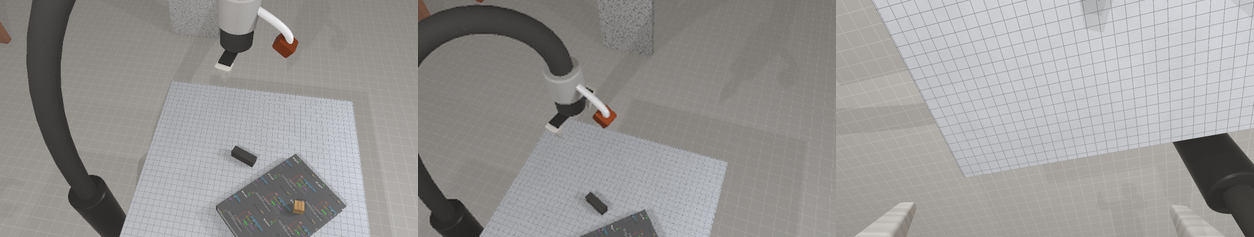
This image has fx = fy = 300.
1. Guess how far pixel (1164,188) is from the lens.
1.31 metres
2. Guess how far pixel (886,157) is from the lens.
1.25 metres
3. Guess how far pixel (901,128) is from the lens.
1.17 metres
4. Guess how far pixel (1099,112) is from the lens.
0.40 metres
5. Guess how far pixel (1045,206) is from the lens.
1.39 metres
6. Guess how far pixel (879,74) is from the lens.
1.05 metres
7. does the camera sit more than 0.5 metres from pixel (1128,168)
Yes
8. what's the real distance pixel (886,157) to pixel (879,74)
0.39 metres
